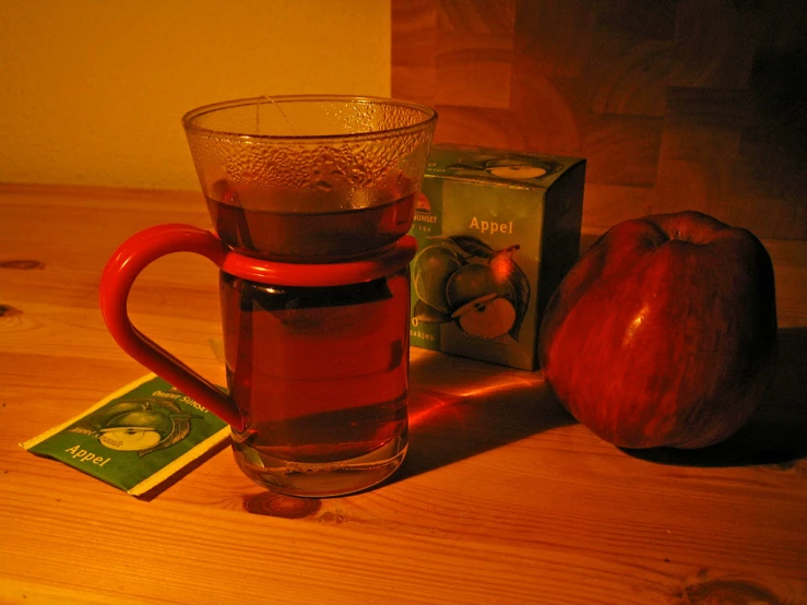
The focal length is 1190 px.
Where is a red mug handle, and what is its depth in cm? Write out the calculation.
Position in the image: (138, 340)
Edges: (138, 233), (236, 429)
Span in pixels = sqrt((236 - 138)^2 + (429 - 233)^2) = 219 px
Real span ≈ 6.4 cm
Distance = focal length * real span / span in pixels = 1190 * 6.4 / 219 = 34.8 cm
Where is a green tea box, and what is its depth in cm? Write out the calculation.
Position in the image: (493, 250)
Edges: (462, 355), (519, 152)
Span in pixels = sqrt((519 - 462)^2 + (355 - 152)^2) = 211 px
Real span ≈ 7.8 cm
Distance = focal length * real span / span in pixels = 1190 * 7.8 / 211 = 44.0 cm
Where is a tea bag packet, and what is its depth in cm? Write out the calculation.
Position in the image: (134, 435)
Edges: (27, 450), (226, 424)
Span in pixels = sqrt((226 - 27)^2 + (450 - 424)^2) = 201 px
Real span ≈ 6.7 cm
Distance = focal length * real span / span in pixels = 1190 * 6.7 / 201 = 39.7 cm
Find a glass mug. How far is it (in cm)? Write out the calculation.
Position in the image: (300, 283)
Edges: (300, 96), (300, 493)
Span in pixels = 493 - 96 = 397 px
Real span ≈ 11.9 cm
Distance = focal length * real span / span in pixels = 1190 * 11.9 / 397 = 35.7 cm
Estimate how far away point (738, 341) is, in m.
0.368
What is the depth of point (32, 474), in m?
0.382
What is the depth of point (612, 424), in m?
0.380
